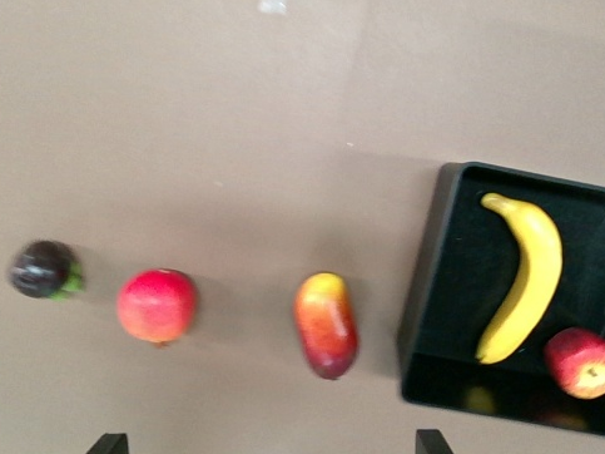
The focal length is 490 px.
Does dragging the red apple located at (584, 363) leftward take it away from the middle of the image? no
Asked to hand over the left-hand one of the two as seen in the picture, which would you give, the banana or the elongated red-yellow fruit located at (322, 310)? the elongated red-yellow fruit
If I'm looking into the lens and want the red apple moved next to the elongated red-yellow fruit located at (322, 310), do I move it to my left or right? right
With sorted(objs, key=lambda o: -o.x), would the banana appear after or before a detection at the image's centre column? before
